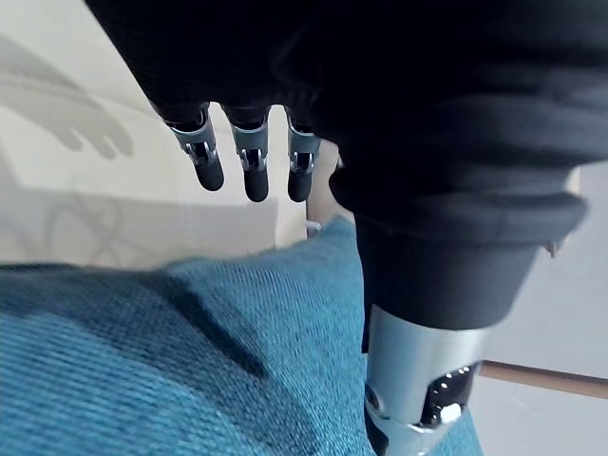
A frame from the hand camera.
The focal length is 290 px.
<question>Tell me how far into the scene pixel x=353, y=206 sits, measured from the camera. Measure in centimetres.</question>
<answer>6.2</answer>
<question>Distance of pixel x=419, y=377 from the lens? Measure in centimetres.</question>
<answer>7.2</answer>
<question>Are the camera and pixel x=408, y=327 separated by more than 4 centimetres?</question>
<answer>Yes</answer>
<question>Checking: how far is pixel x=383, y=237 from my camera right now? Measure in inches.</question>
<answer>2.4</answer>
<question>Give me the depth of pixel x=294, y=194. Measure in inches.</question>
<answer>6.5</answer>
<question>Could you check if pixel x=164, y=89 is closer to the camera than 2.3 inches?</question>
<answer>No</answer>
